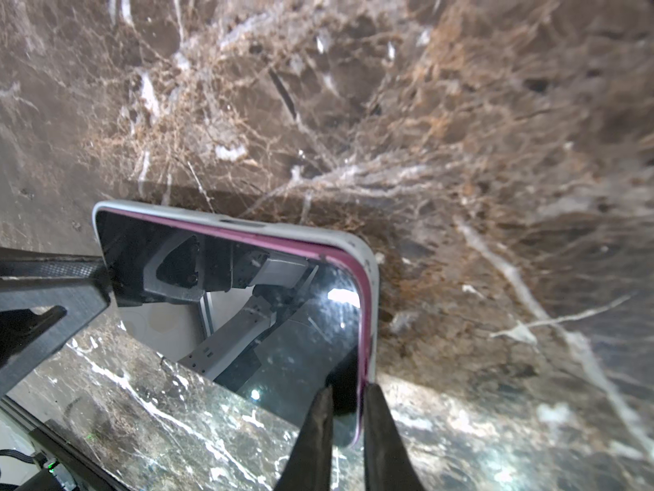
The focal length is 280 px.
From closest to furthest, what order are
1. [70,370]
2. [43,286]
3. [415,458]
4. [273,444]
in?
[415,458] → [43,286] → [273,444] → [70,370]

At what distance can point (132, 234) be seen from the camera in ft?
0.431

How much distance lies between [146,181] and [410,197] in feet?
0.417

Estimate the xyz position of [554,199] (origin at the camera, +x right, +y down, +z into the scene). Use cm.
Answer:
(5.6, -1.1, 6.3)

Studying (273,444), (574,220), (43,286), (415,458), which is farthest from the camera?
(273,444)

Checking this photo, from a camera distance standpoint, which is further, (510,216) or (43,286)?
(43,286)

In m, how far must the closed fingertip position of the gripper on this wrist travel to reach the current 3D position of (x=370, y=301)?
0.036

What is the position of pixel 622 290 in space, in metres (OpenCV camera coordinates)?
(0.072, 0.010, 0.061)

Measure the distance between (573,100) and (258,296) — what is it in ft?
0.338

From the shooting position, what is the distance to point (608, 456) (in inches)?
2.88

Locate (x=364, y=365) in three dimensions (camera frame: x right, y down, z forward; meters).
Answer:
(0.012, 0.036, 0.087)

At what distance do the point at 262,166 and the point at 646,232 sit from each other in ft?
0.358

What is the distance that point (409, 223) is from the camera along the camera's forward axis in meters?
0.082

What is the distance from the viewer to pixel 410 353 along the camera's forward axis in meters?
0.095

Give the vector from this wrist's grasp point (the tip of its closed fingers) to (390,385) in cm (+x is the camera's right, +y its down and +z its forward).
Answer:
(1.8, 0.0, 0.9)

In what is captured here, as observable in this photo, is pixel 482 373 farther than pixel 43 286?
No

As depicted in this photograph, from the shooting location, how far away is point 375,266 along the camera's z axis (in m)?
0.089

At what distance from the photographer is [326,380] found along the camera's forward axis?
9.7 cm

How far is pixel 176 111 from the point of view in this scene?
11.5 cm

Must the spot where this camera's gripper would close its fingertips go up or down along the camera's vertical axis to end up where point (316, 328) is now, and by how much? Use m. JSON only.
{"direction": "up", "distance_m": 0.024}

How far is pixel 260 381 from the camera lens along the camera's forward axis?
0.117 m

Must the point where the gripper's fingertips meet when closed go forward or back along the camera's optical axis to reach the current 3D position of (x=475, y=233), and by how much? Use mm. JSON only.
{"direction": "back", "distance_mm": 21}

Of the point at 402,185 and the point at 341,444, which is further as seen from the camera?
the point at 341,444

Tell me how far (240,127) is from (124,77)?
0.215 feet

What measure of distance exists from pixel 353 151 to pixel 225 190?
0.058 m

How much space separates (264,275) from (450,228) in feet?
0.205

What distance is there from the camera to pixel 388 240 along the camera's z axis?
0.087m
